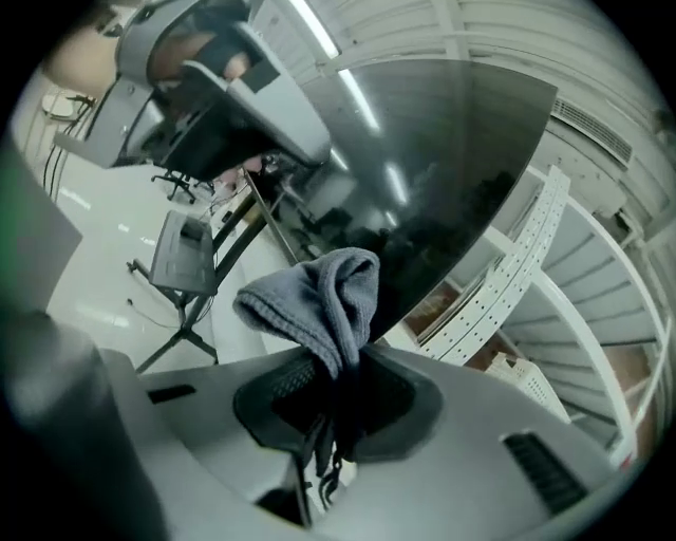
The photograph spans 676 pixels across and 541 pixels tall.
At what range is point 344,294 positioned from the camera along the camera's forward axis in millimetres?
96

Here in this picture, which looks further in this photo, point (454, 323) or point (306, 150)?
point (454, 323)

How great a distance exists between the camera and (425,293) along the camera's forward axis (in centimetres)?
13.7

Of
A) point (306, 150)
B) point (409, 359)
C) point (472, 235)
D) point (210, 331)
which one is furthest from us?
point (210, 331)

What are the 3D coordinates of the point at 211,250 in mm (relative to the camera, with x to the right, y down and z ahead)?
(-591, -71, 603)

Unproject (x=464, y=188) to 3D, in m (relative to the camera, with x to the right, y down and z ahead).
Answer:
(0.129, -0.083, 0.134)

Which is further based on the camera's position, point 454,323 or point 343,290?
point 454,323

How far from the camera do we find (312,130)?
0.085 metres

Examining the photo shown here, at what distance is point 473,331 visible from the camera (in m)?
0.330

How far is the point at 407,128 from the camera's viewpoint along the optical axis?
0.189m

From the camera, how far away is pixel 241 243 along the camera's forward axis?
56.4cm

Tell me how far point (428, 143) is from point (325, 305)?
239 mm

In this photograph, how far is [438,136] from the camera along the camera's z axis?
16.0cm

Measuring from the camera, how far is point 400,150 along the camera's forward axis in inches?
7.27

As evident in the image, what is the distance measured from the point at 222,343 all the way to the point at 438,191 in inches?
46.10

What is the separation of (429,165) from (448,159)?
2.5cm

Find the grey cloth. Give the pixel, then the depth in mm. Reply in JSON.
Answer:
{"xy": [318, 299], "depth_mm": 93}
